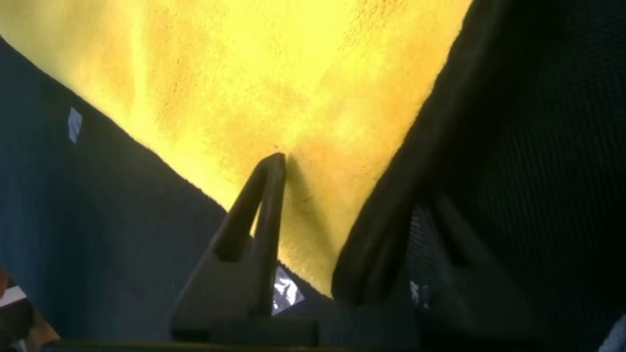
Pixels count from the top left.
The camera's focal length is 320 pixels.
Depth-wise, the spot at pixel [534, 181] or the spot at pixel [90, 253]: which comes first?
(A) the spot at pixel [534, 181]
(B) the spot at pixel [90, 253]
Answer: A
The spot at pixel [534, 181] from the spot at pixel [204, 96], distance?
(A) 0.132 m
(B) 0.049 m
(C) 0.216 m
(D) 0.080 m
Answer: A
Distance of the spot at pixel [517, 272] relative to the spot at pixel [542, 76]?
(A) 0.032 m
(B) 0.064 m
Answer: B
From the camera, how far is the spot at pixel [162, 123]?
(A) 0.154 m
(B) 0.049 m
(C) 0.275 m
(D) 0.087 m
Answer: A
the depth at the spot at pixel [542, 76]?
(A) 0.094 m
(B) 0.053 m
Answer: A
